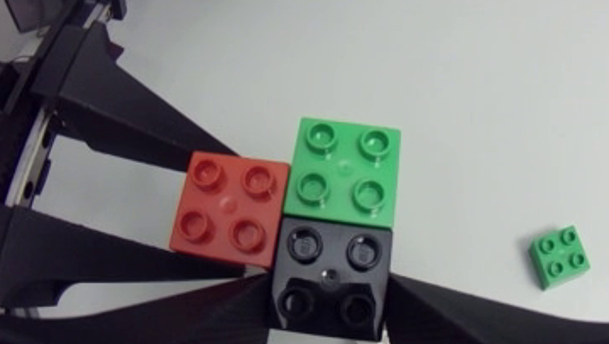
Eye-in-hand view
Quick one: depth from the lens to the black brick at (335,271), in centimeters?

approximately 10.1cm

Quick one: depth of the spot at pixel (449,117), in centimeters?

approximately 29.6cm

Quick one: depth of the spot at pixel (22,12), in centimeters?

approximately 89.0cm

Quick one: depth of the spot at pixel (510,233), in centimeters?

approximately 23.4cm

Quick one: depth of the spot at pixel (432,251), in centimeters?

approximately 25.0cm

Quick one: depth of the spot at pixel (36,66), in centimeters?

approximately 10.7cm

